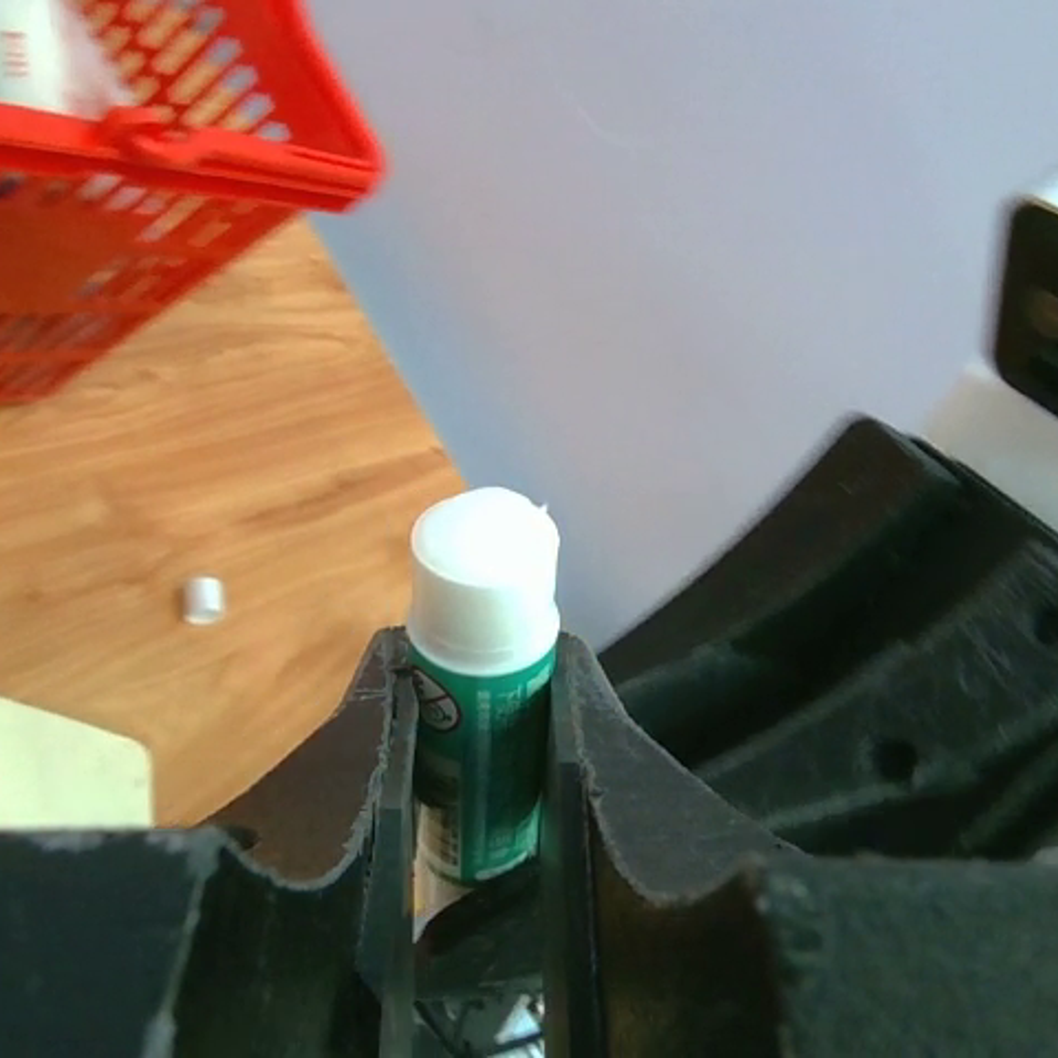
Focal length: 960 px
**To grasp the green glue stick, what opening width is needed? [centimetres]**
1.7 cm.

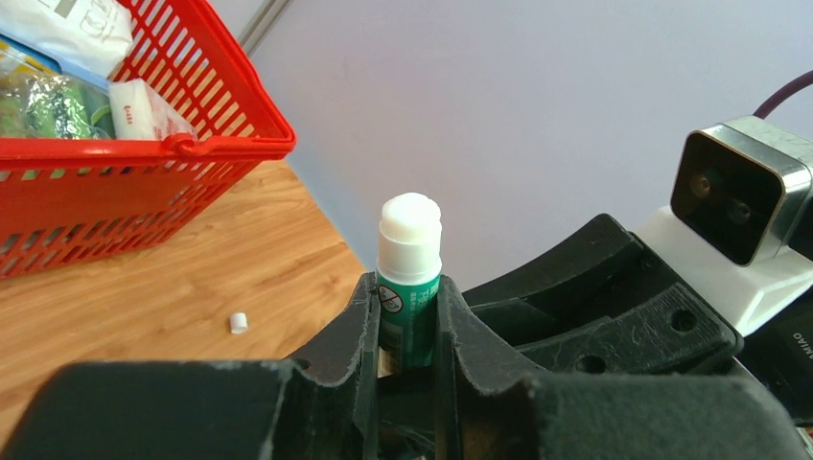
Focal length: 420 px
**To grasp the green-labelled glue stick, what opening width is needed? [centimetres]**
1.8 cm.

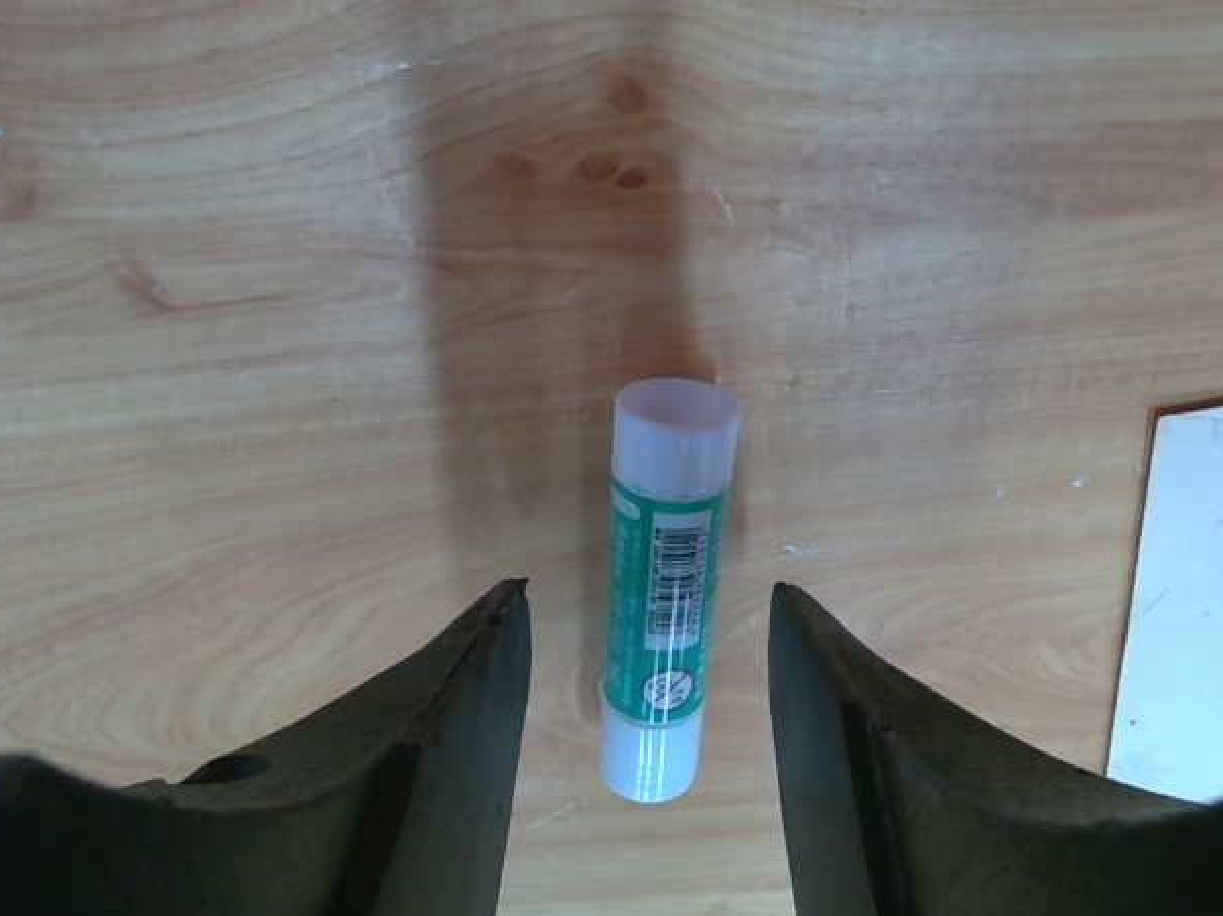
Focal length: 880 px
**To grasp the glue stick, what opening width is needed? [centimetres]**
1.7 cm.

